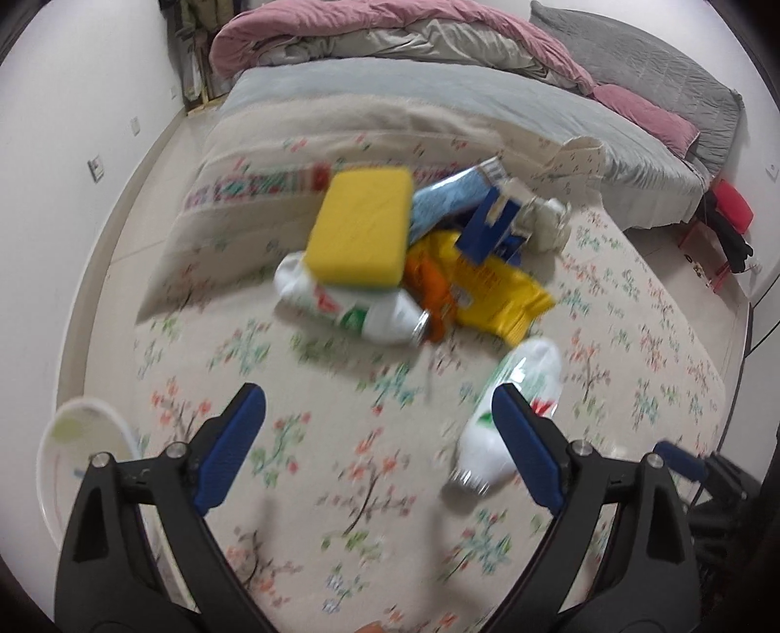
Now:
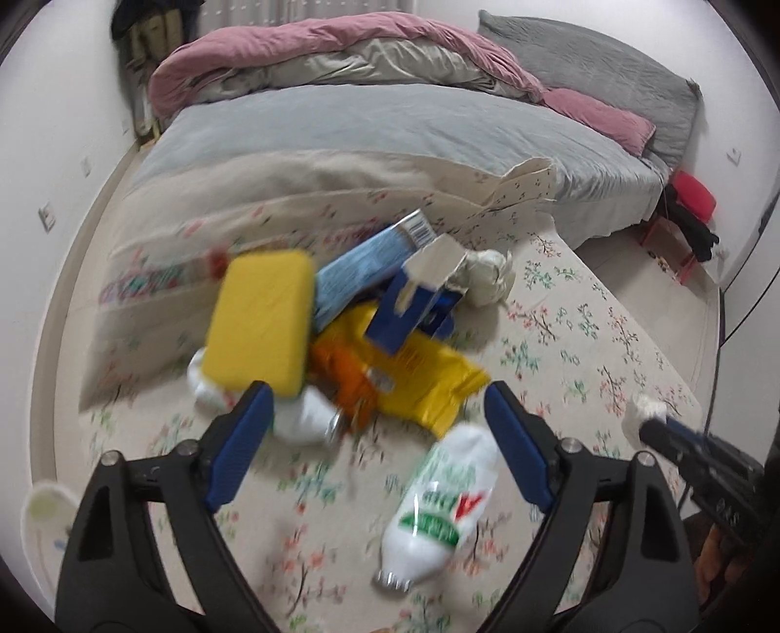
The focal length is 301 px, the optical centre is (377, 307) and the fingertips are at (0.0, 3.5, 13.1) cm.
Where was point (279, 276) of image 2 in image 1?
[385, 186]
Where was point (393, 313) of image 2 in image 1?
[484, 223]
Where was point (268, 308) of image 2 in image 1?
[375, 210]
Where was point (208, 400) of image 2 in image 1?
[294, 299]
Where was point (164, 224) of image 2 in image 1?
[269, 139]
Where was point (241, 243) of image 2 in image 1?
[343, 162]
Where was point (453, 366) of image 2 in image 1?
[524, 288]
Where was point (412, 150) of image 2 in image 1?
[485, 113]
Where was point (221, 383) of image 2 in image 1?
[318, 275]
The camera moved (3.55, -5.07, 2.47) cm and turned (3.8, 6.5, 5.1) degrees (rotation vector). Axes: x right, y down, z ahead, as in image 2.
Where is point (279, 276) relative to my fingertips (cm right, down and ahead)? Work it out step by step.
Match in image 1: (385, 186)
Lens distortion: too large to triangulate
Depth ≈ 17.1 cm
Right of the camera ≈ -5.8 cm
Down from the camera ≈ -1.8 cm
Offset = (right, down, depth) - fingertips = (-5.8, -1.8, 17.1) - (0.0, 3.5, 13.1) = (-5.8, -5.3, 4.0) cm
Would closing now pinch that exact spot? no
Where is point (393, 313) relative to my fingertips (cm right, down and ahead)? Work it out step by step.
Match in image 1: (484, 223)
Lens distortion: too large to triangulate
Depth ≈ 17.0 cm
Right of the camera = (x - centre x) × depth / focal length = (393 - 377) × 17.0 / 301 = 0.9 cm
Down from the camera = (y - centre y) × depth / focal length = (313 - 307) × 17.0 / 301 = 0.3 cm
Offset = (right, down, depth) - fingertips = (0.9, 0.3, 17.0) - (0.0, 3.5, 13.1) = (0.9, -3.2, 3.9) cm
Would closing now pinch that exact spot? no
